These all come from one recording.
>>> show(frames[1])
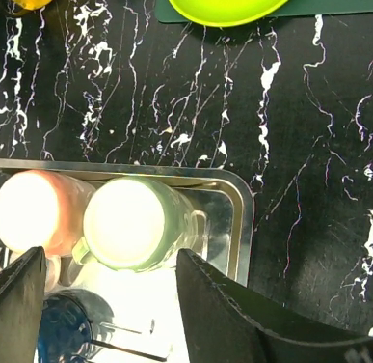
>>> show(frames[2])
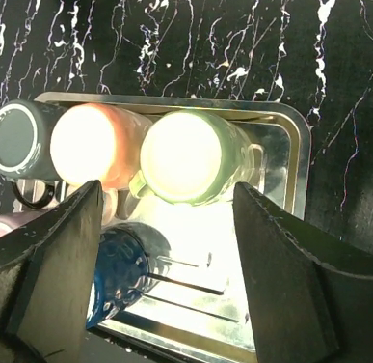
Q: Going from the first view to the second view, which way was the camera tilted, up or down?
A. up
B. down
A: B.
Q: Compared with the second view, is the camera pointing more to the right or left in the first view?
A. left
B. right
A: B.
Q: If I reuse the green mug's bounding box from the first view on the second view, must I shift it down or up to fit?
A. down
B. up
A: B.
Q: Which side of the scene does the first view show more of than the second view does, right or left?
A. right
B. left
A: A.
